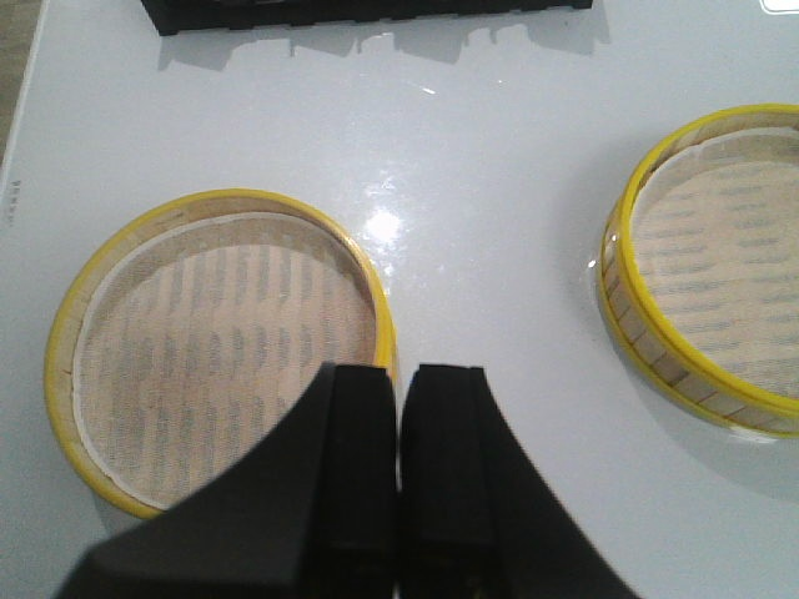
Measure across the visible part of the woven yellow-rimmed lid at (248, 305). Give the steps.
True span ≈ 22.0 cm
Endpoints: (51, 421), (355, 243)
Apparent span = √((355 − 51)² + (421 − 243)²) = 352 px
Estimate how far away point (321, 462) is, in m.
0.083
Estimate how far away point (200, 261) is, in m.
0.464
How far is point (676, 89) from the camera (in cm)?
52.1
